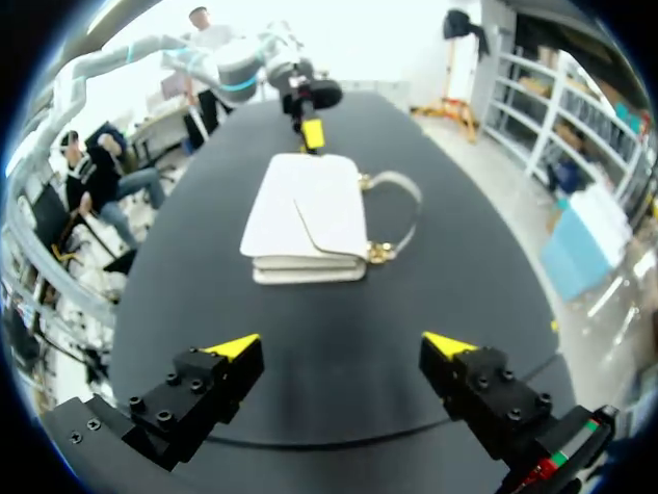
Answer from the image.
Calculate the distance from point (476,123) to the bag at (309,210). Measure in metres. Digits only.
3.894
camera distance: point (476,123) less than point (227,335)? Yes or no?
no
Estimate the distance from the camera to the bag at (309,210). Measure in metres. Digits only.
0.251
Quick sanity check: point (383,377) more than 0.4 meters out from the camera? Yes or no?
no
What depth would a depth sensor at the camera report for point (275,300)? Measure in metres. Digits only.
0.248
What distance separates point (516,270) from the camera? Measure in metres. Digits only.
0.248
Which is at less depth: point (363,79) or point (275,306)?
point (275,306)
